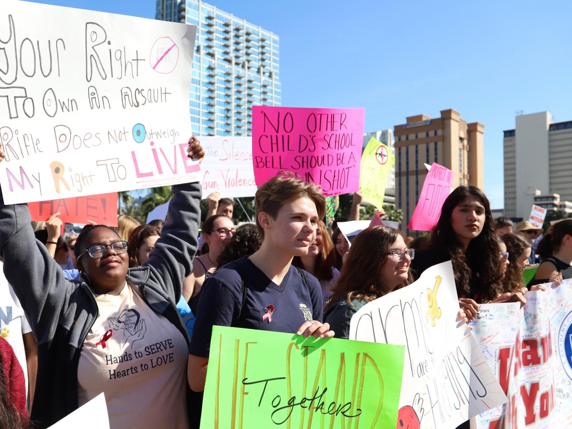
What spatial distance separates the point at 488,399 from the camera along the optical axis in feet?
8.66

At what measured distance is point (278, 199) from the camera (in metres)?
2.22

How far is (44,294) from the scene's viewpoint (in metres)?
1.99

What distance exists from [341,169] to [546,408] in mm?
2452

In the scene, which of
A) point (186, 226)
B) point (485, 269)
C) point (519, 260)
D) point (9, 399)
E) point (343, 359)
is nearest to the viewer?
point (9, 399)

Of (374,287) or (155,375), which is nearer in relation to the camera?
(155,375)

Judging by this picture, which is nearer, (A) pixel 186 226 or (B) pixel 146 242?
(A) pixel 186 226

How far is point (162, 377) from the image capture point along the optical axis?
2.16 meters

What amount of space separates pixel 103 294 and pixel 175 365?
1.53 ft

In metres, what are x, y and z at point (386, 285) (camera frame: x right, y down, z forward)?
(0.56, 0.40, 2.76)

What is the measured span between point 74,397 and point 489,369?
209 cm

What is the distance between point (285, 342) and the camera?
1818mm

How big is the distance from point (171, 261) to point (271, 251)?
0.62m

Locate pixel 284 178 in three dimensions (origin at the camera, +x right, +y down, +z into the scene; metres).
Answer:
(-0.01, -0.17, 2.32)

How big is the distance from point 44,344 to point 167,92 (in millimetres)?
1422

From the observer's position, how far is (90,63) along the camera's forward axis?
2.43 metres

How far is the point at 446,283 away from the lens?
8.91ft

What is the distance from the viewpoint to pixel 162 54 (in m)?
2.67

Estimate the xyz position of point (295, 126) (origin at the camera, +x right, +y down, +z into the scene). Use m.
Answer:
(0.08, -0.75, 4.22)

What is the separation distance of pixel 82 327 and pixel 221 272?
625 mm

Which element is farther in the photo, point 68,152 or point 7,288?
point 7,288

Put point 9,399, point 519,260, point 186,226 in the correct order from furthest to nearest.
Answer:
point 519,260, point 186,226, point 9,399

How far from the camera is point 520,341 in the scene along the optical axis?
3.46 metres
